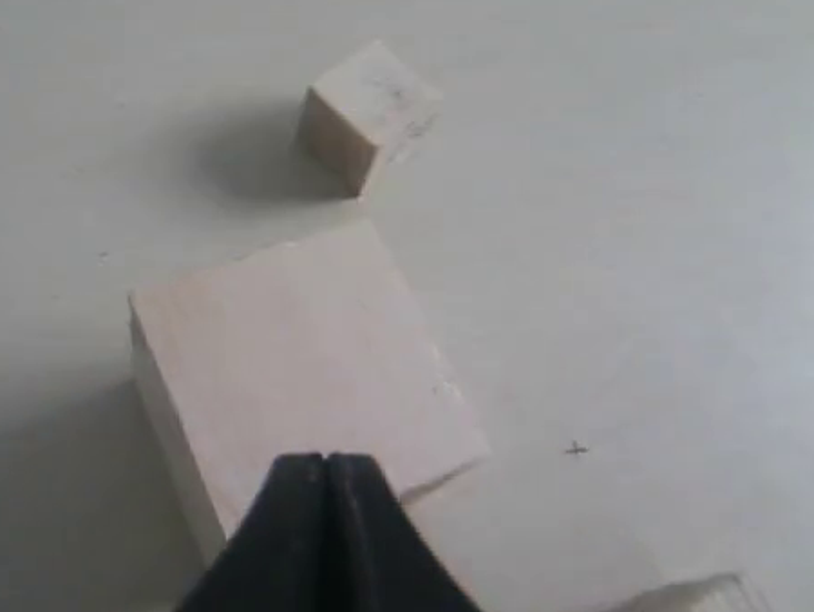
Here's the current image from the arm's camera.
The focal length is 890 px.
How wide is the tiny pale wood cube at [369, 107] from the gripper's point of view (cm)? Round it. Reply in plain English.
The tiny pale wood cube at [369, 107] measures 5 centimetres across.
Tell me the distance between the camera and the tiny pale wood cube at [369, 107]. Use cm. Round it. Reply in plain English.
The camera sees the tiny pale wood cube at [369, 107] at a depth of 35 centimetres.
